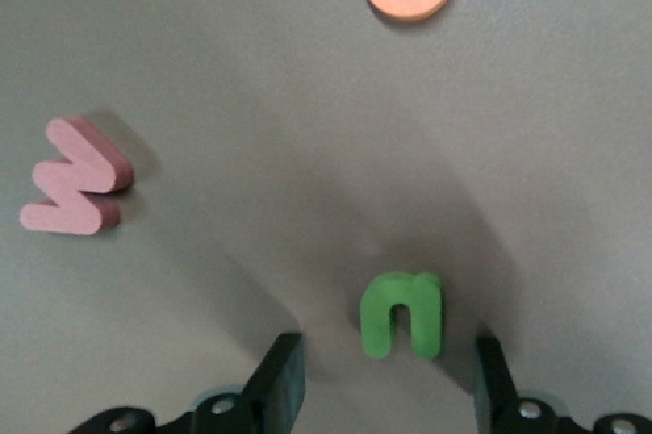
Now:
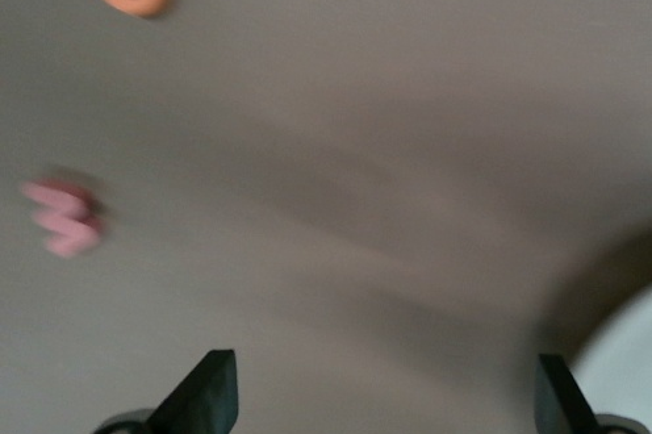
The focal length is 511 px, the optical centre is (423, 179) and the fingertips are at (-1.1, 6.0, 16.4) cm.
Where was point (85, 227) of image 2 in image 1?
[88, 206]
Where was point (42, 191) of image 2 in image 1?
[71, 136]
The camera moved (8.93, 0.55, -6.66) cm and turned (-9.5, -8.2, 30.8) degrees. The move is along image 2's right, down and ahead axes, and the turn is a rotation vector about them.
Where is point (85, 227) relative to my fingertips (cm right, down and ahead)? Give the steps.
In image 1: (88, 206)
Lens distortion: small
Corrected for the turn = (88, 206) rotated by (9.5, 8.2, -30.8) degrees = (220, 261)
Disparity in x = 220 - 85 = 135 px
Pixels from centre = 220 - 423 = -203 px
Depth = (focal length * move right - pixels from centre * move ahead) / disparity = (511 * 8.93 - (-203) * (-6.66)) / 135 = (4563.23 - 1351.98) / 135 = 3211.25 / 135 = 23.8 cm
Right of the camera ≈ -16.0 cm
Down from the camera ≈ 2.3 cm
From the fingertips = (right, down, depth) - fingertips = (-16.0, 2.3, 23.8) - (-1.1, 6.0, 16.4) = (-14.9, -3.7, 7.4) cm
Between the fingers? no
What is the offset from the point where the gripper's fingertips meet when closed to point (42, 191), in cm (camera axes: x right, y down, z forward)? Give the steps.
In image 1: (71, 136)
Lens distortion: small
Corrected for the turn = (71, 136) rotated by (9.5, 8.2, -30.8) degrees = (171, 215)
Disparity in x = 171 - 42 = 129 px
Pixels from centre = 171 - 423 = -252 px
Depth = (focal length * move right - pixels from centre * move ahead) / disparity = (511 * 8.93 - (-252) * (-6.66)) / 129 = (4563.23 - 1678.32) / 129 = 2884.91 / 129 = 22.4 cm
Right of the camera ≈ -17.0 cm
Down from the camera ≈ 0.5 cm
From the fingertips = (right, down, depth) - fingertips = (-17.0, 0.5, 22.4) - (-1.1, 6.0, 16.4) = (-15.9, -5.5, 6.0) cm
Between the fingers? no
